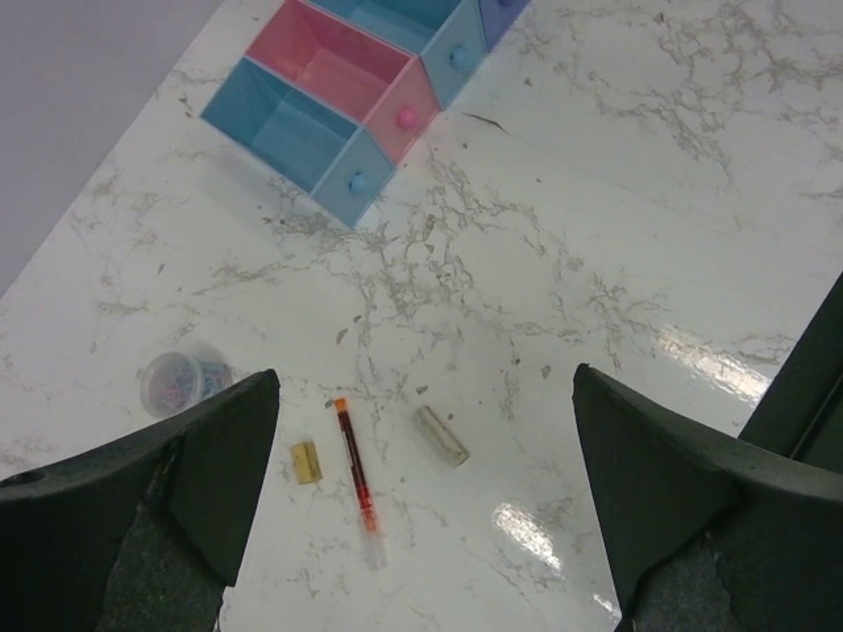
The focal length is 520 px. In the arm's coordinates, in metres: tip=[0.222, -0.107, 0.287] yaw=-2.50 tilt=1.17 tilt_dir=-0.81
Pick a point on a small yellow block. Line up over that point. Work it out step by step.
Small yellow block: at (306, 461)
Where the gripper would land: (527, 433)
Error right in the picture ≈ -0.181 m
Error up in the picture ≈ -0.020 m
Picture right, in the arm's axes = (cos(yaw), sin(yaw)) = (cos(-2.50), sin(-2.50)) = (-0.801, -0.598)
Picture up, in the arm's axes = (-sin(yaw), cos(yaw)) = (0.598, -0.801)
Move = error right × picture right + error up × picture up = -0.181 × (-0.801, -0.598) + (-0.020) × (0.598, -0.801) = (0.133, 0.124) m
Target = tip + move = (0.222, -0.107) + (0.133, 0.124) = (0.355, 0.017) m
Length of the move = √(0.133² + 0.124²) = 0.182 m
Already lined up (within 0.02 m)? 0.182 ≥ 0.02, so no
